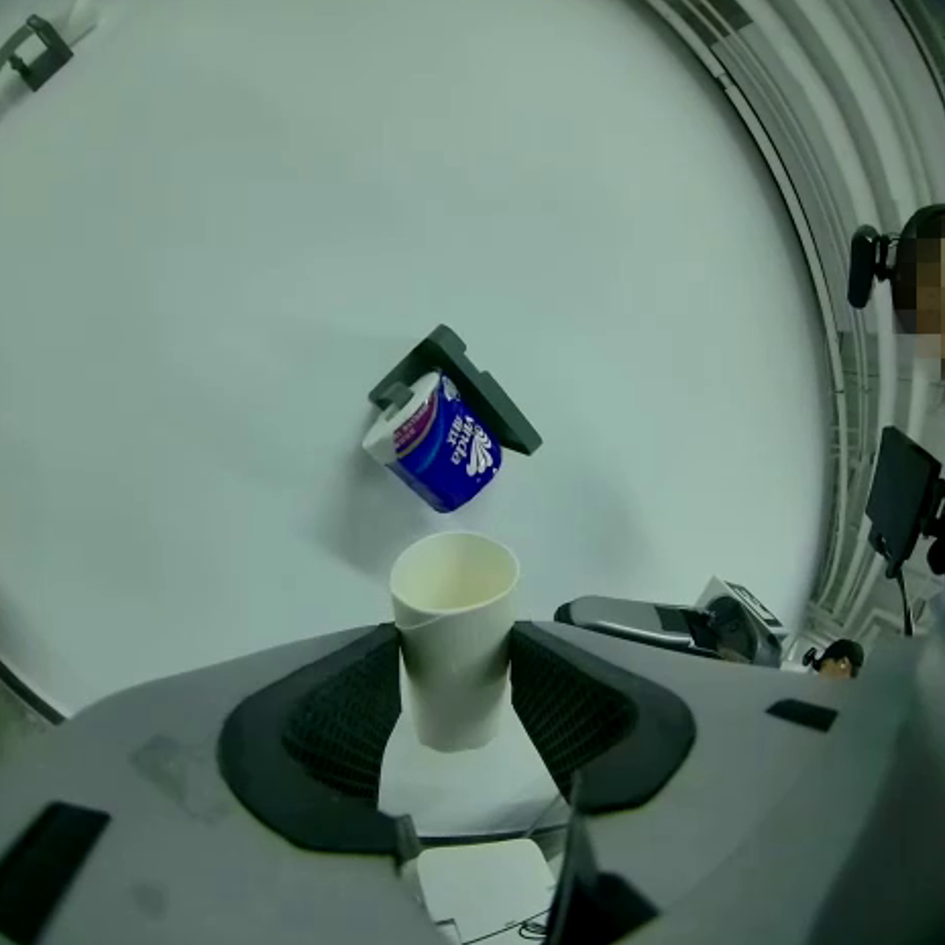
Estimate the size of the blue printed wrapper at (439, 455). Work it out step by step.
True size ≈ 8.5 cm
Edge pixels: (412, 485), (476, 417)
Apparent size = √((476 - 412)² + (485 - 417)²) = 93 px
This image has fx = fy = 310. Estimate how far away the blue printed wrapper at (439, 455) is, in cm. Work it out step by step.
Distance = focal length · true size / apparent size = 310 · 8.5 / 93 = 28.3 cm
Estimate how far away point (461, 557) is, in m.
0.114
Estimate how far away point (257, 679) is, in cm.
6.2
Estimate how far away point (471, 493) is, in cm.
28.5
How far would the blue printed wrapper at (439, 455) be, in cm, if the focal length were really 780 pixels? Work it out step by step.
Distance = focal length · true size / apparent size = 780 · 8.5 / 93 = 71.3 cm
